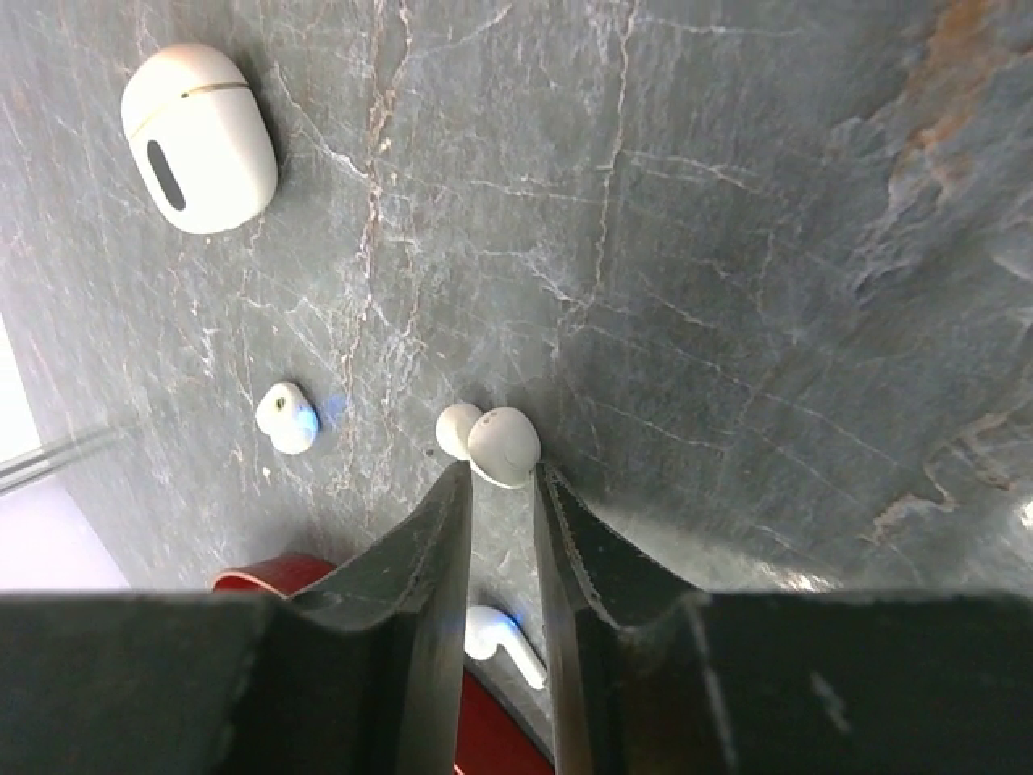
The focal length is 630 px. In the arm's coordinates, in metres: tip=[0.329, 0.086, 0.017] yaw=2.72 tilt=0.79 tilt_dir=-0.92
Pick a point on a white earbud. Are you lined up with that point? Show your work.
White earbud: at (489, 628)
Spot straight below the gripper: (505, 476)
Offset right in the picture: about -0.009 m
Offset up in the picture: about -0.062 m
Picture right, in the arm's axes = (cos(yaw), sin(yaw)) = (cos(2.72), sin(2.72)) = (-0.912, 0.409)
Picture up, in the arm's axes = (-sin(yaw), cos(yaw)) = (-0.409, -0.912)
Move = offset right * picture right + offset up * picture up = -0.009 * (-0.912, 0.409) + (-0.062) * (-0.409, -0.912) = (0.034, 0.053) m
Goal = tip + move = (0.329, 0.086) + (0.034, 0.053) = (0.363, 0.139) m
Distance to move = sqrt(0.034^2 + 0.053^2) = 0.063 m
Lined up (within 0.02 m)? 0.063 >= 0.02, so no
